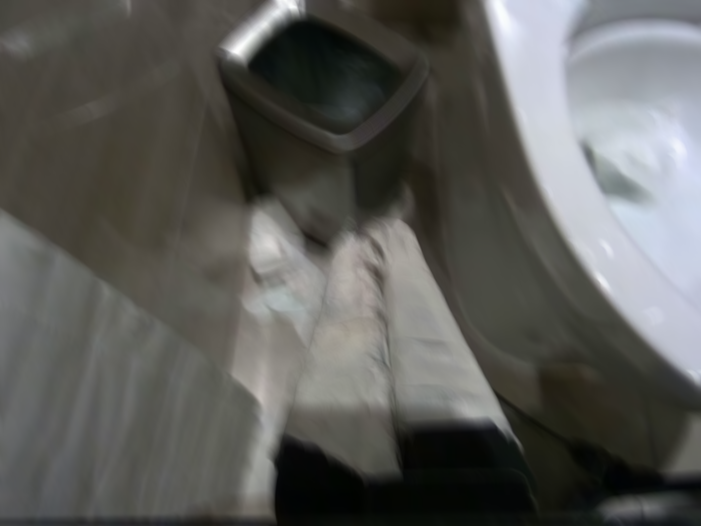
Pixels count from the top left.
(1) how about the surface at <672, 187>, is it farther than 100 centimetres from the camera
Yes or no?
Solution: No
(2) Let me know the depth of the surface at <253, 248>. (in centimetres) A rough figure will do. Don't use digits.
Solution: Seventy-four centimetres
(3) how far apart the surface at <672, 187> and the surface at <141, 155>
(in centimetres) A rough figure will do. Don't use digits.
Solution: Fifty-three centimetres
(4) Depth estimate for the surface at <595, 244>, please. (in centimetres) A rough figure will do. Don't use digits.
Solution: Thirty-three centimetres
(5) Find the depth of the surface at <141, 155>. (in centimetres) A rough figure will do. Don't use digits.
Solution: Forty centimetres
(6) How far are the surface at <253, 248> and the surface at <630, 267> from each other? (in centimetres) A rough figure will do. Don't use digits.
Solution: Fifty-four centimetres
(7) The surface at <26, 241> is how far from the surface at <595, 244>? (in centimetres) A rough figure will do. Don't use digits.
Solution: Thirty-two centimetres
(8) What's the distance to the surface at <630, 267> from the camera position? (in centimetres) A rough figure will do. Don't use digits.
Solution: Thirty-two centimetres
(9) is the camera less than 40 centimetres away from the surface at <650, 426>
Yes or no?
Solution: No
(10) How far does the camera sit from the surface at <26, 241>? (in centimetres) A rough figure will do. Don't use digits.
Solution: Thirteen centimetres
